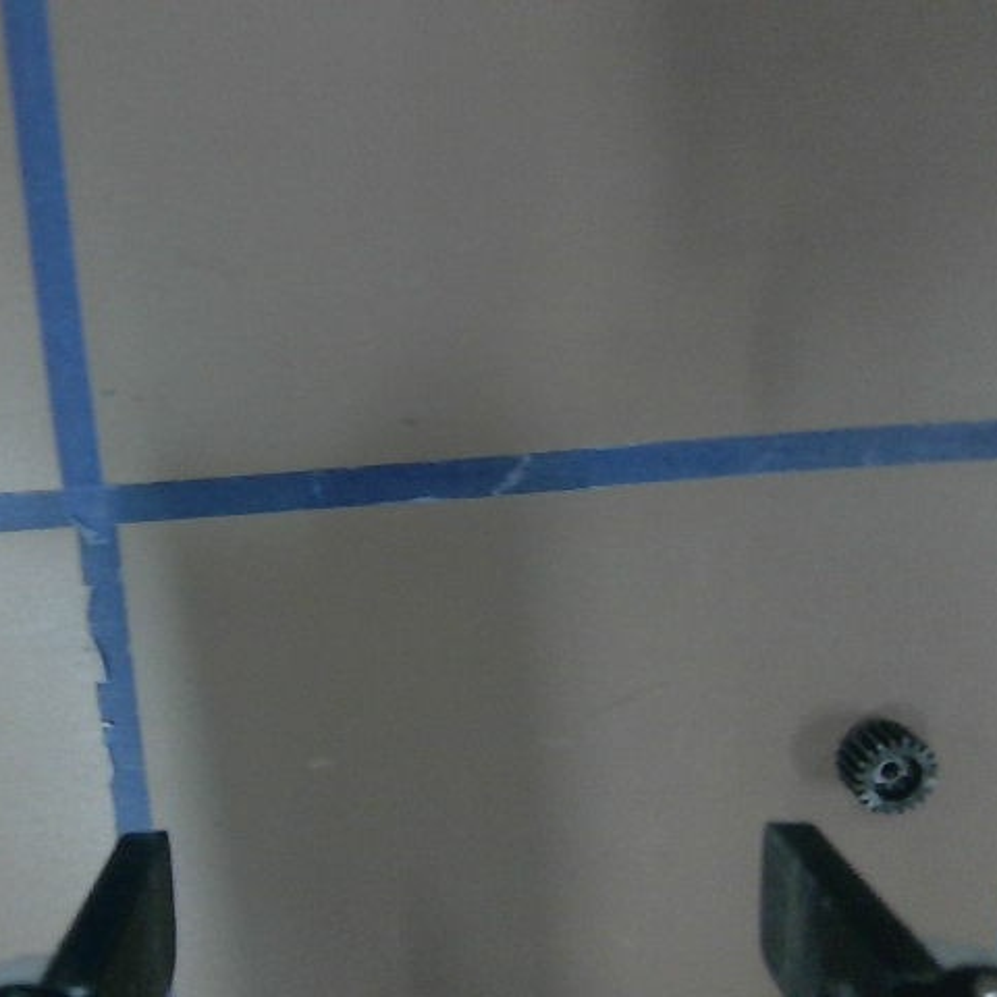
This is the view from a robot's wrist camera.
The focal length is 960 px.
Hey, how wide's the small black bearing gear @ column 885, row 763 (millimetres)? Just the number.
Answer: 27
